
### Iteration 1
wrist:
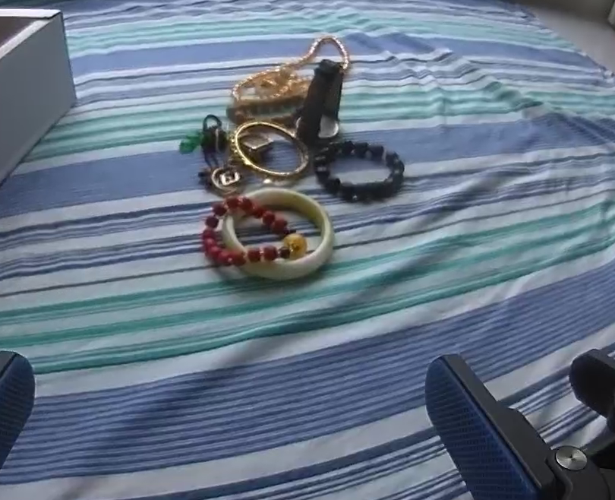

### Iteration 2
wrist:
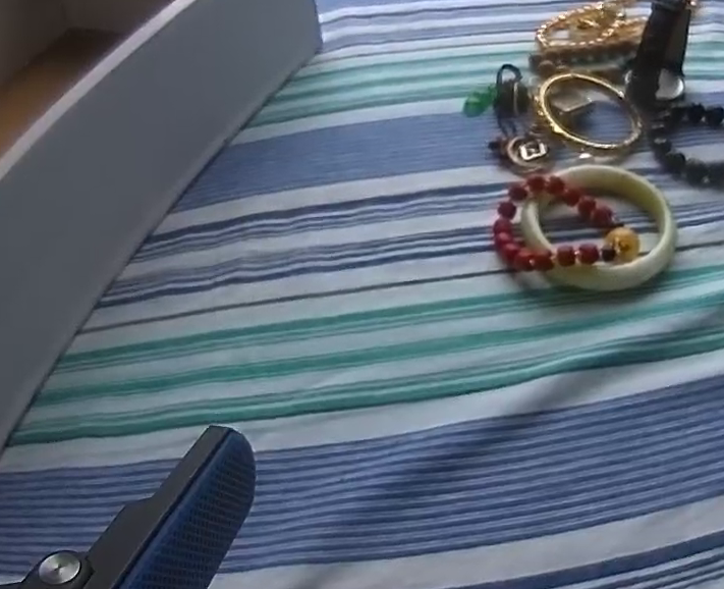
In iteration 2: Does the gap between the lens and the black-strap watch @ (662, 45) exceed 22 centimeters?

Yes.

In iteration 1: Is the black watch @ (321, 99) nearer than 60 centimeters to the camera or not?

Yes.

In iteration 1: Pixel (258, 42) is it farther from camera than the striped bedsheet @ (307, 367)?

Yes.

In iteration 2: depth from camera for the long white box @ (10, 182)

From where the picture was taken, the long white box @ (10, 182) is about 25 centimeters away.

